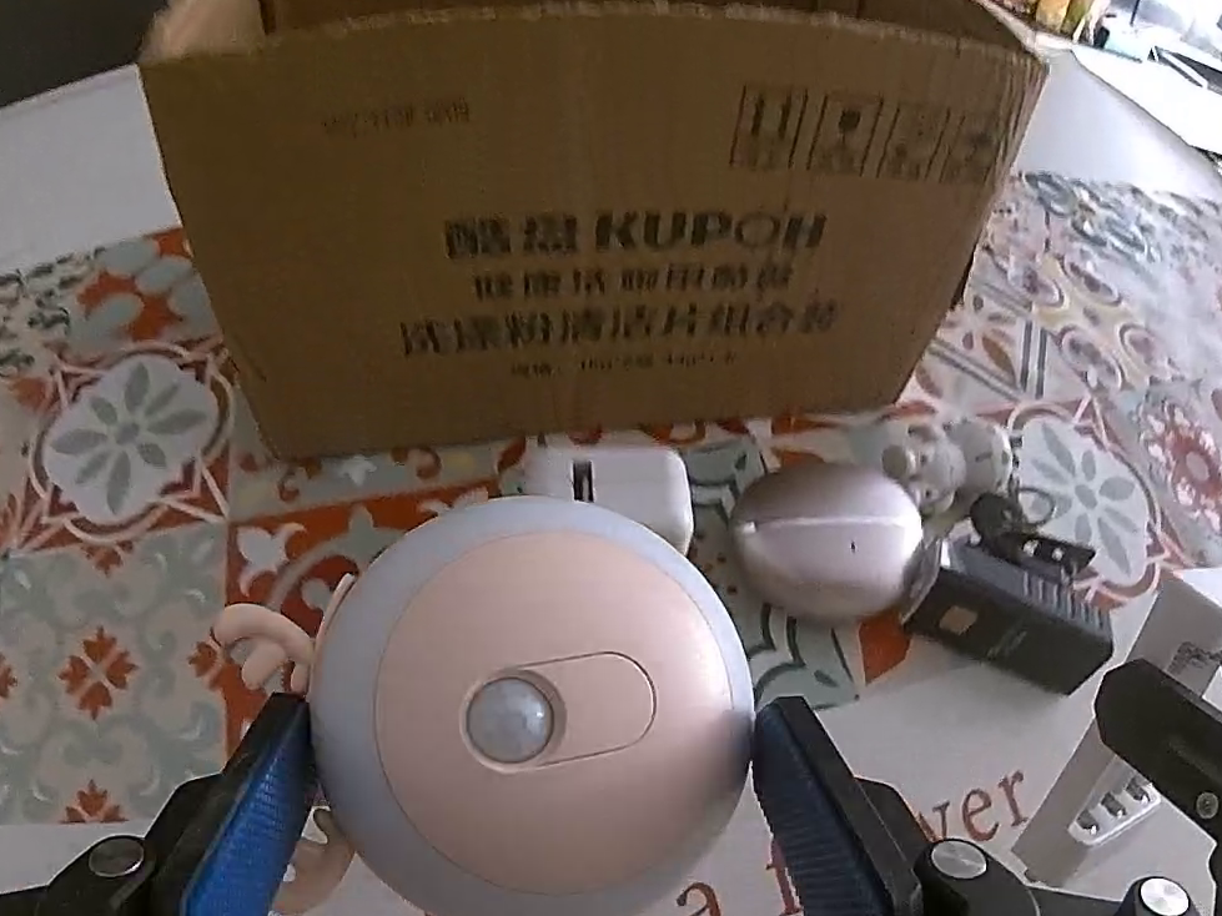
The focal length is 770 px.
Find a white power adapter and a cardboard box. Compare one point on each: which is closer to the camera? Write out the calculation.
White power adapter: at (644, 482), depth ~ 20.1 cm
Cardboard box: at (498, 161), depth ~ 16.7 cm
Depths: 16.7 < 20.1
Closer to the camera: cardboard box
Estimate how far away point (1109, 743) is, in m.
0.115
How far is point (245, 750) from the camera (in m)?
0.098
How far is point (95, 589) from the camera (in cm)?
23.2
